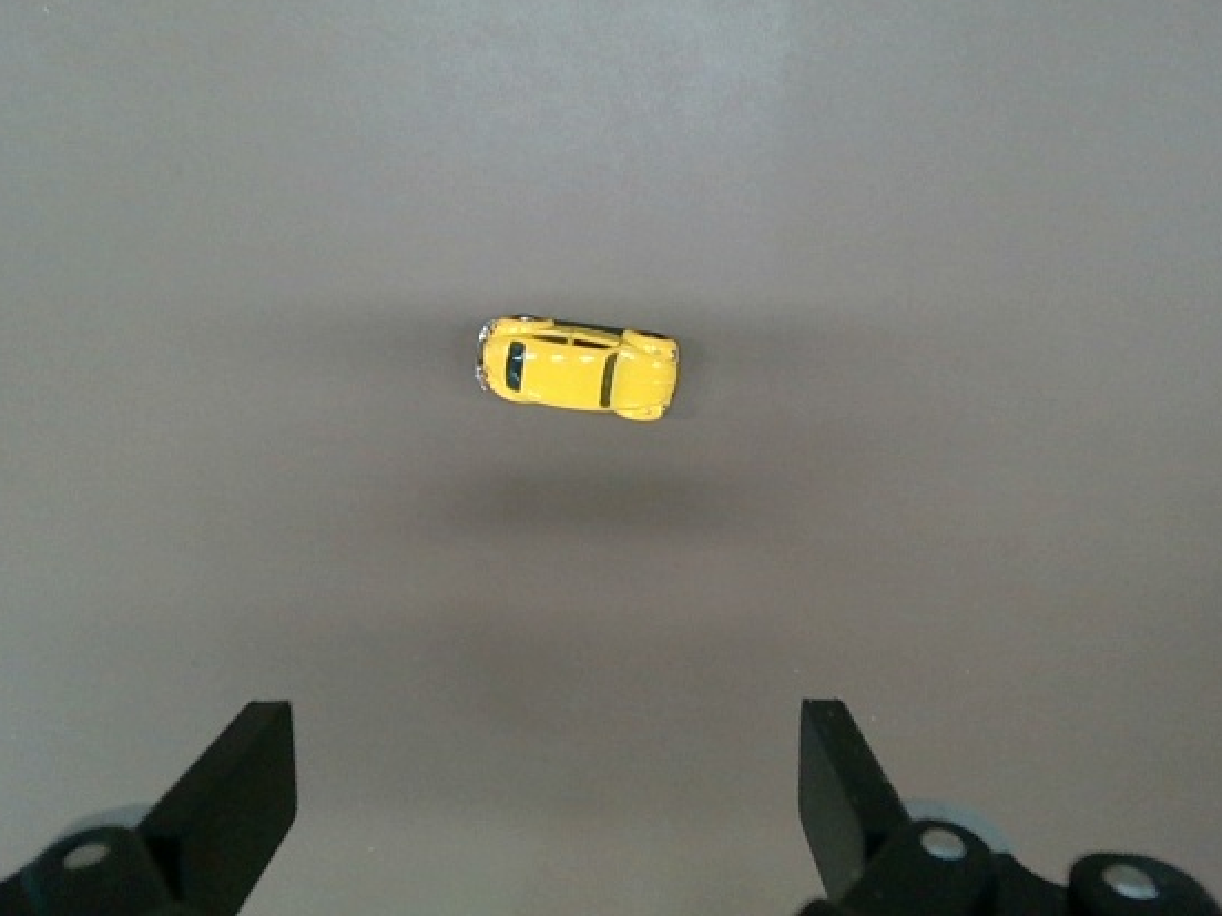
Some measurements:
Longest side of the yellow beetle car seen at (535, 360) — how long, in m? 0.105
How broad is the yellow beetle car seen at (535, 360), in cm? 4.6
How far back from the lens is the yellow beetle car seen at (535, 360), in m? 0.446
